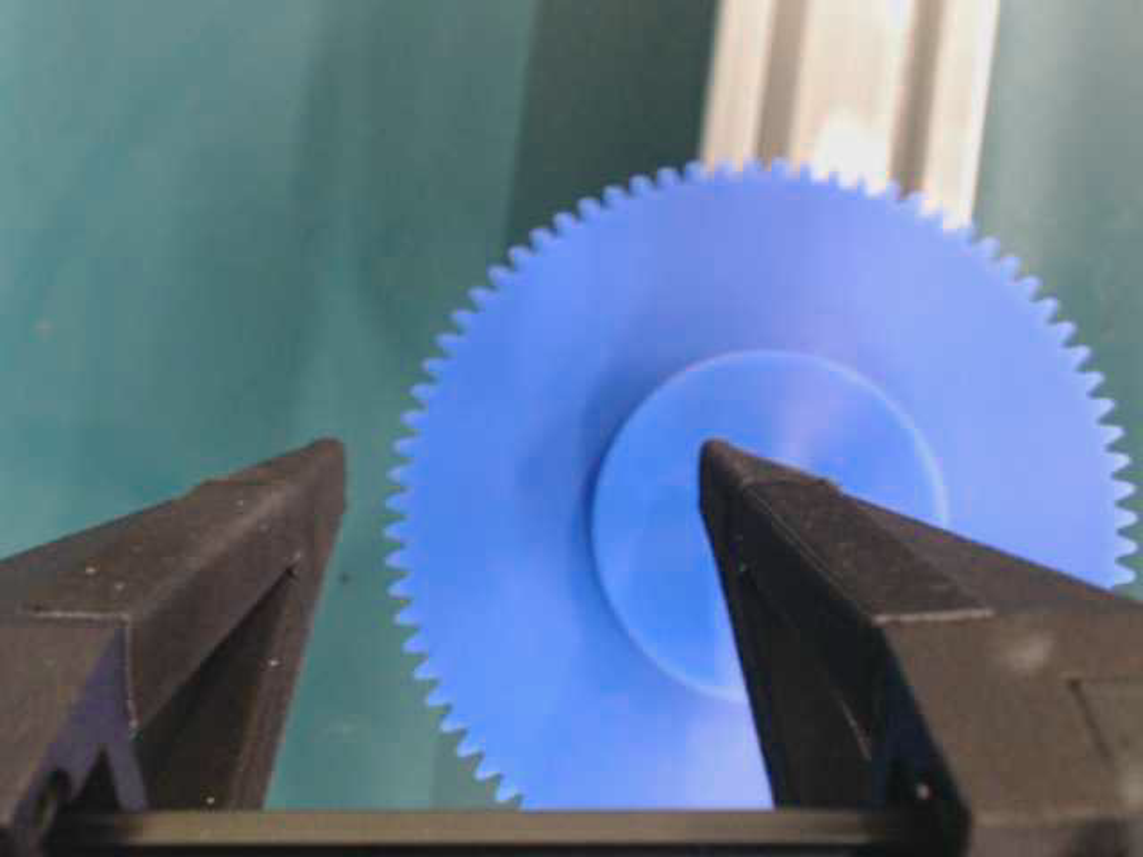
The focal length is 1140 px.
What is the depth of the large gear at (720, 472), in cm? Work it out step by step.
Real size ≈ 11.9 cm
Edges: (425, 659), (1029, 278)
Size in pixels = √((1029 - 425)² + (659 - 278)²) = 714 px
Depth = focal length × real size / size in pixels = 1140 × 11.9 / 714 = 19.0 cm
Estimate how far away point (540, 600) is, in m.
0.18
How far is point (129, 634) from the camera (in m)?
0.09
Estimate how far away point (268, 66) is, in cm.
23.3
